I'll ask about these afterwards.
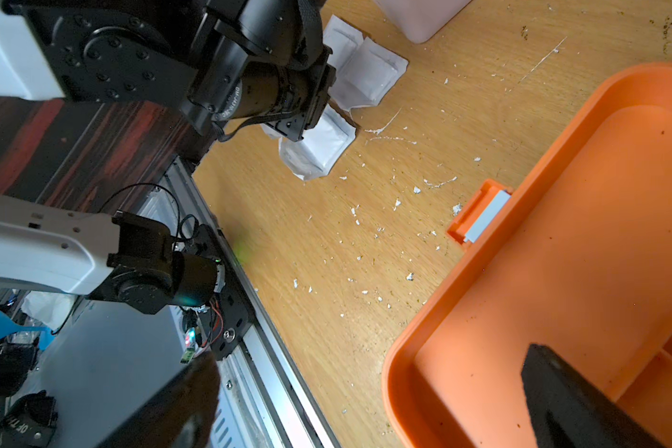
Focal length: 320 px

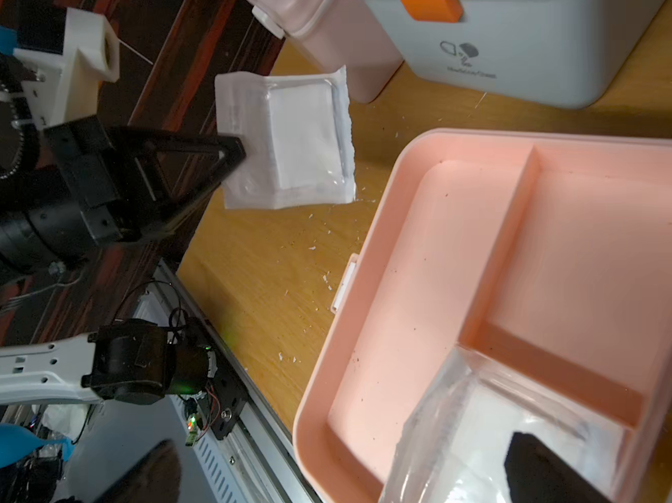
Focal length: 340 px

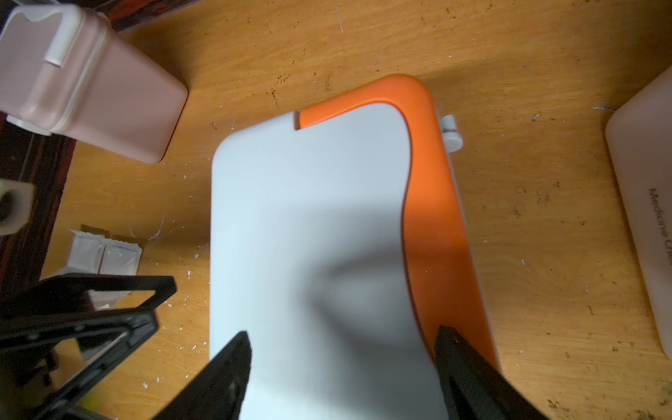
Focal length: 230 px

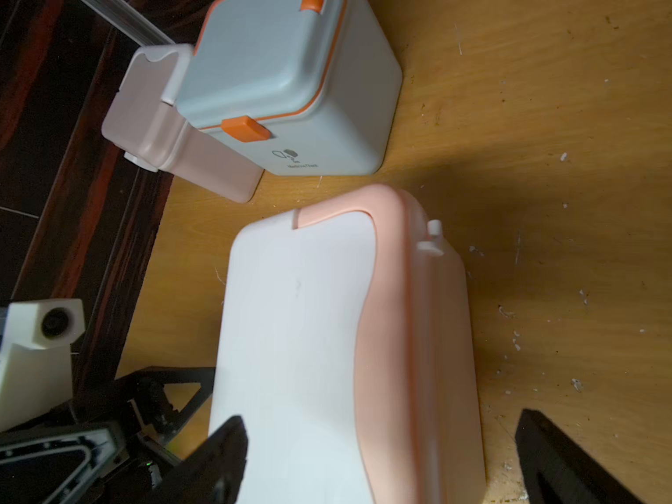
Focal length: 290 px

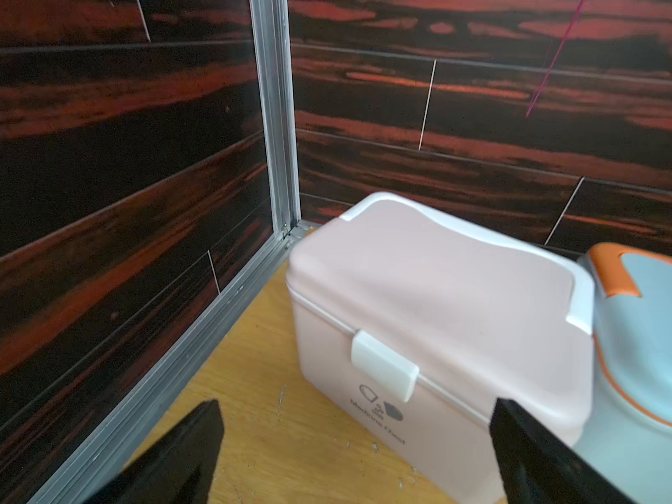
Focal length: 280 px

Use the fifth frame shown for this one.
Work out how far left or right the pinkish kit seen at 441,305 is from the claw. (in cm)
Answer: For the pinkish kit seen at 441,305: 5.9cm right.
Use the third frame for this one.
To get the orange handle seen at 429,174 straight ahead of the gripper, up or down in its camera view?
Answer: It has to go up to point at the orange handle seen at 429,174.
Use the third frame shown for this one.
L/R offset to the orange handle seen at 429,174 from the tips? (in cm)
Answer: My estimate is 4.1cm right.
